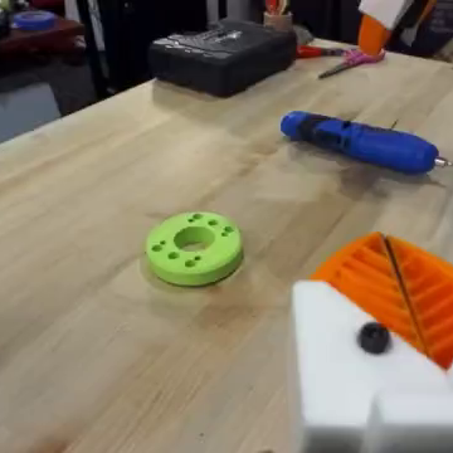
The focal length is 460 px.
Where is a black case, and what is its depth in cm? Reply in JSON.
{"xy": [222, 53], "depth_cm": 72.6}
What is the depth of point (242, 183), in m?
0.539
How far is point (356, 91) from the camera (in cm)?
77.4
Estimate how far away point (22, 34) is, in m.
1.361
